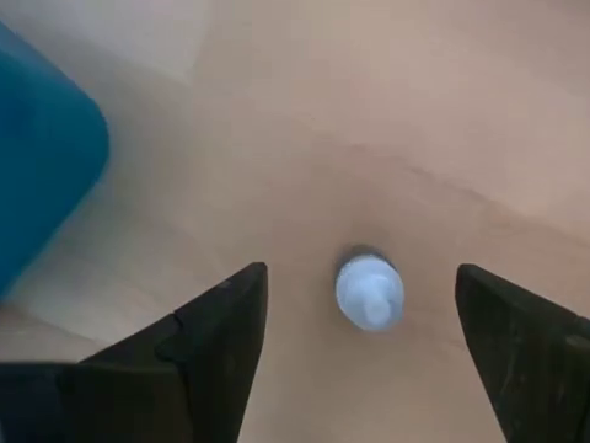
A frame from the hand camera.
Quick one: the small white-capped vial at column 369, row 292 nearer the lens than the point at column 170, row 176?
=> yes
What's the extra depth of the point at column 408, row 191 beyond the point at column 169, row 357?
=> 7.2 cm
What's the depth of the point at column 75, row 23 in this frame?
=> 13.9 cm
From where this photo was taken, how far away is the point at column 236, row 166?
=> 13.7 cm
